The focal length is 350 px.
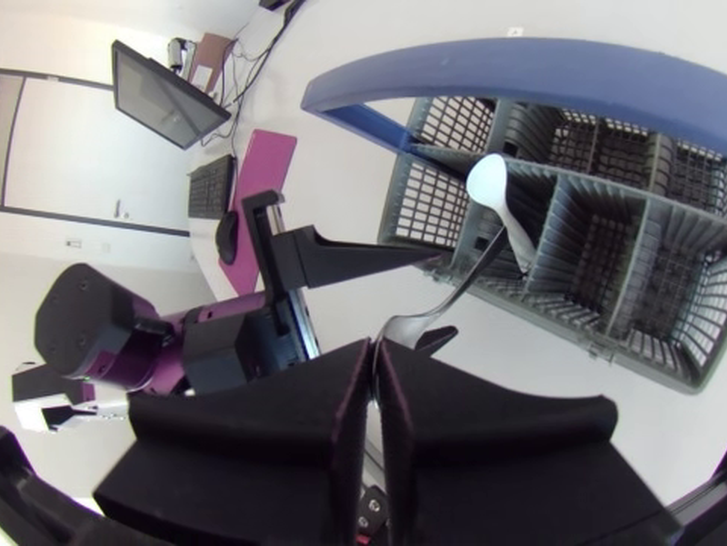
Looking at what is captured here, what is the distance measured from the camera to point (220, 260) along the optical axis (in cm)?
83.3

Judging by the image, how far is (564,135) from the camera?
22.4 centimetres

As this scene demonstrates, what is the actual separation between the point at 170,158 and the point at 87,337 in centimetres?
269.0

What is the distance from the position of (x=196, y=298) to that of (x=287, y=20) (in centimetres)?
233.3

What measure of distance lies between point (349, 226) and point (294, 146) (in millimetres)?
240

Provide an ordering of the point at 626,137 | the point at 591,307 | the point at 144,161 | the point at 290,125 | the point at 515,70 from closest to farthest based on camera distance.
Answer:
the point at 515,70 < the point at 626,137 < the point at 591,307 < the point at 290,125 < the point at 144,161

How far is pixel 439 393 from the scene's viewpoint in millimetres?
62

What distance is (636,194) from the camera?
0.120 meters

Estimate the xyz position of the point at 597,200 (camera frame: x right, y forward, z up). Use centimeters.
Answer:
(13.9, 16.8, 4.1)

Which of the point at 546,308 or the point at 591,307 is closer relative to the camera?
the point at 546,308

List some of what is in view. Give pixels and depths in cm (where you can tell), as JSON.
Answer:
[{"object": "basket", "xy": [620, 228], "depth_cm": 20.5}, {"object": "white spoon", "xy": [491, 181], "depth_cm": 17.2}, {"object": "utensil", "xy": [438, 308]}, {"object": "blue handle", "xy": [574, 82], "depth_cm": 5.5}]

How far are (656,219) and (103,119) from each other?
9.293 ft

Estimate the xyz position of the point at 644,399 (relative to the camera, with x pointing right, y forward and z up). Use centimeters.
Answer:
(20.9, 18.2, -10.0)

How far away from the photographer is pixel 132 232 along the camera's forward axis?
2295mm

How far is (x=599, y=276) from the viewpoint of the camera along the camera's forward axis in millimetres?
218

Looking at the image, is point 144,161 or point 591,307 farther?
point 144,161

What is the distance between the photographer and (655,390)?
17.6 centimetres

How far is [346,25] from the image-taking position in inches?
20.15
